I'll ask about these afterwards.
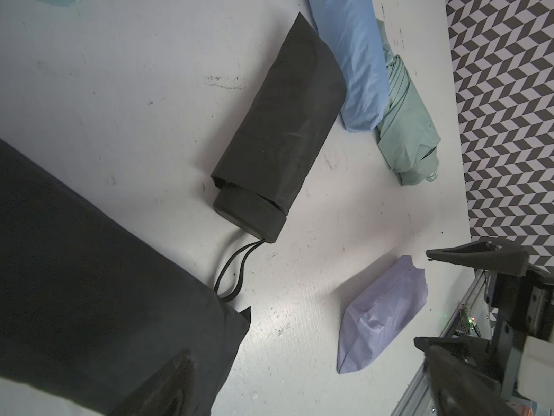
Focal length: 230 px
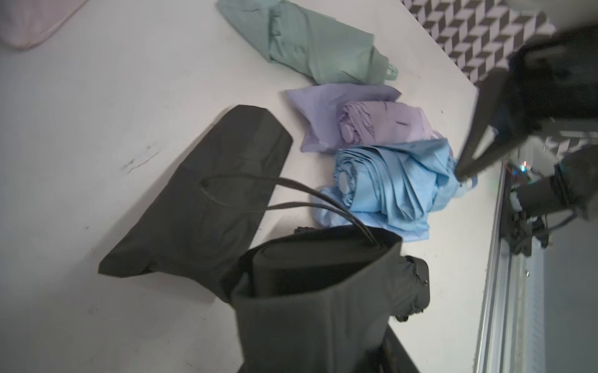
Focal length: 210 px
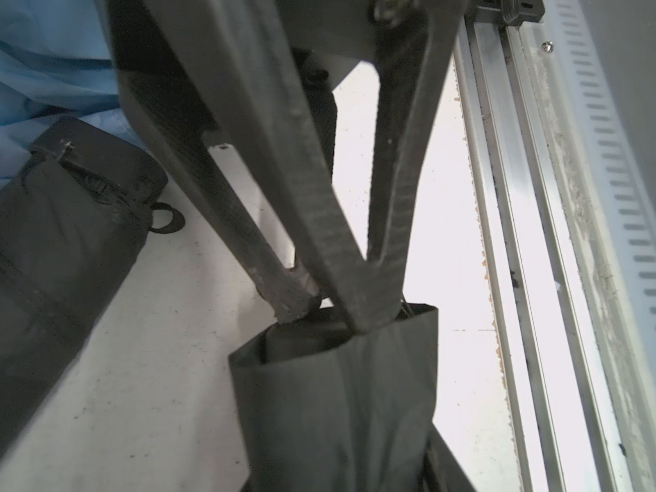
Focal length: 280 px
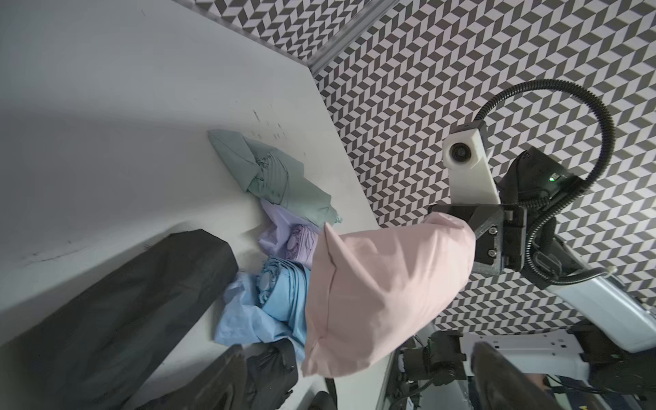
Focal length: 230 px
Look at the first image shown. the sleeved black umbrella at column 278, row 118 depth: 7.3 inches
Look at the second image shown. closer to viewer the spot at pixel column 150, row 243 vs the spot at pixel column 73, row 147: the spot at pixel column 150, row 243
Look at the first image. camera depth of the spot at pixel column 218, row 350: 5.8 inches
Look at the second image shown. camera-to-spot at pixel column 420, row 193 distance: 8.4 inches
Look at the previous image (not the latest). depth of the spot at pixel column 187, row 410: 5.1 inches
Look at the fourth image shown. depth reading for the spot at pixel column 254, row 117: 16.3 inches
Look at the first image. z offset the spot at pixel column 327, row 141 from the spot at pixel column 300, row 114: 3.1 inches
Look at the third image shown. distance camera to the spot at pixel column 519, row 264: 6.7 inches
